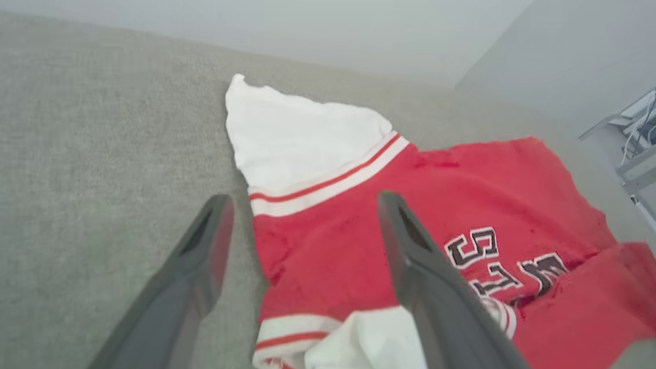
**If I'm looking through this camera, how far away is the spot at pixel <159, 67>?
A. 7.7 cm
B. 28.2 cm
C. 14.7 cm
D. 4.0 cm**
B

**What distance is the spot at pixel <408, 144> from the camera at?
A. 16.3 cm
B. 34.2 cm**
B

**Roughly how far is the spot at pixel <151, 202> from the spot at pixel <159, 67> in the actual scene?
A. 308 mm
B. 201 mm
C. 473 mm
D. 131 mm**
D

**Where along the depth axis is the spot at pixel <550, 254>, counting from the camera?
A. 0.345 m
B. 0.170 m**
A

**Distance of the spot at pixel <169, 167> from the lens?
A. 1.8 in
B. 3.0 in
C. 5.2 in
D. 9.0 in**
D

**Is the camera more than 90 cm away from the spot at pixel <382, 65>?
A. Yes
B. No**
B

